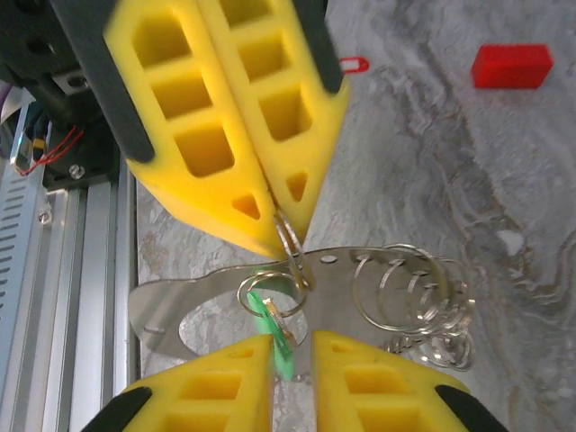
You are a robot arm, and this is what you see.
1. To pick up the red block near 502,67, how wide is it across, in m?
About 0.039 m.
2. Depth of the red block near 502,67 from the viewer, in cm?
About 32.7 cm.
